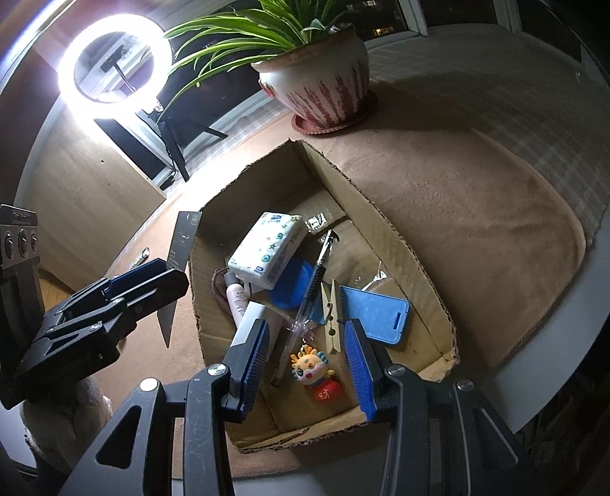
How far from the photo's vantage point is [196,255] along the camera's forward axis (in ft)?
0.793

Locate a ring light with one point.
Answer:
(114, 61)

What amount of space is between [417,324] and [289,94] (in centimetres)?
30.4

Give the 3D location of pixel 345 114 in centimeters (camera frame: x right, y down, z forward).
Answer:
(5.7, -21.8, 29.0)

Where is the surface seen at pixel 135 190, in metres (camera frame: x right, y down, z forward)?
(-0.428, -0.184, 0.456)

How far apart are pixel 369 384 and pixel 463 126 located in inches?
13.26

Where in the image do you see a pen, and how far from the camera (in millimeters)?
[318, 279], 201 millimeters

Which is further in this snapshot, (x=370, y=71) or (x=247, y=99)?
(x=247, y=99)

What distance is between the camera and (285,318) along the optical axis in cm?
21.4

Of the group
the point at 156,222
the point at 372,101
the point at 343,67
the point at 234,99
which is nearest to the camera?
the point at 343,67

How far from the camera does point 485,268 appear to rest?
16.2cm

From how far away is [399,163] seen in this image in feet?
0.802

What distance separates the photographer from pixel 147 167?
0.543 metres

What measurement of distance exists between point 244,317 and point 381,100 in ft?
1.269

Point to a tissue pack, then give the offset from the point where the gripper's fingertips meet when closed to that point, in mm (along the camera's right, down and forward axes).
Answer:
[269, 244], offset (-35, -54, 86)

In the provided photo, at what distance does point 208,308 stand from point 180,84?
556 mm

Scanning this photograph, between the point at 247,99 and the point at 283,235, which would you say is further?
the point at 247,99

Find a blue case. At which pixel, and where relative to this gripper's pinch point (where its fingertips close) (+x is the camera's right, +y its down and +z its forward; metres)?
(378, 315), offset (0.055, 0.004, 0.046)

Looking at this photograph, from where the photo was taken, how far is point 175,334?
0.287 meters

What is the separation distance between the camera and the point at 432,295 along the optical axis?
0.123 meters

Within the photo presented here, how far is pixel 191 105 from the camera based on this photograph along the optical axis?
476 mm

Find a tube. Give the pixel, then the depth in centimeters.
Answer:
[236,301], 22.8 centimeters

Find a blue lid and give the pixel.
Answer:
(292, 284)
